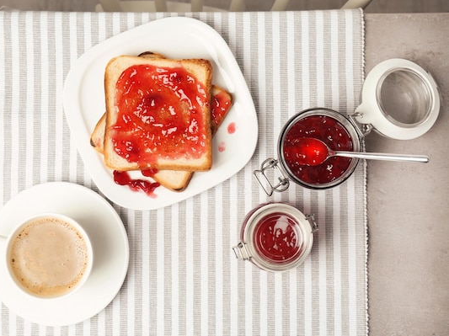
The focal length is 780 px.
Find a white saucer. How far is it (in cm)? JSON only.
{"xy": [98, 236], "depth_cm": 83.5}
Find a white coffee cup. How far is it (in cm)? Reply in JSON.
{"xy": [47, 255], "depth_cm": 80.2}
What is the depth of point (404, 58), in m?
0.836
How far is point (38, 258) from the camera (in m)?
0.800
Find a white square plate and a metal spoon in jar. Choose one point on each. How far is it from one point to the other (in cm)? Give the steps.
White square plate: at (171, 47), depth: about 83.4 cm
Metal spoon in jar: at (323, 152), depth: about 78.4 cm
Offset across the image: about 19.1 cm
Depth offset = 83.4 - 78.4 = 5.0 cm
Total distance = sqrt(offset across the image^2 + depth offset^2) = sqrt(19.1^2 + 5.0^2) = 19.7 cm
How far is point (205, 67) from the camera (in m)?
0.814
